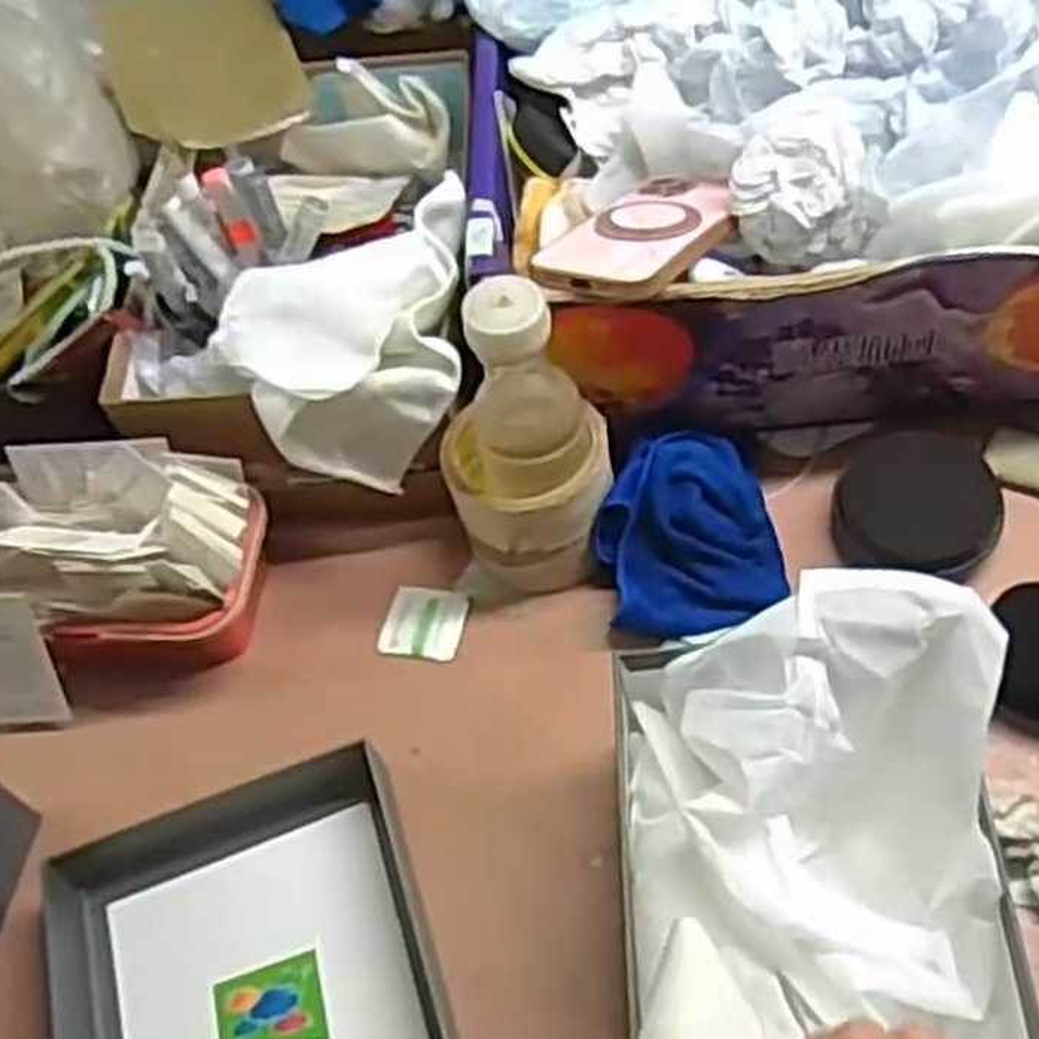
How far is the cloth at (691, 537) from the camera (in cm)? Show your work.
Endpoints: (688, 431), (688, 639)
True size ≈ 11.7 cm
Size in the image = 639 - 431 = 208 px
Focal length ≈ 1190 px
Distance from the camera = focal length · true size / size in the image = 1190 · 11.7 / 208 = 66.9 cm
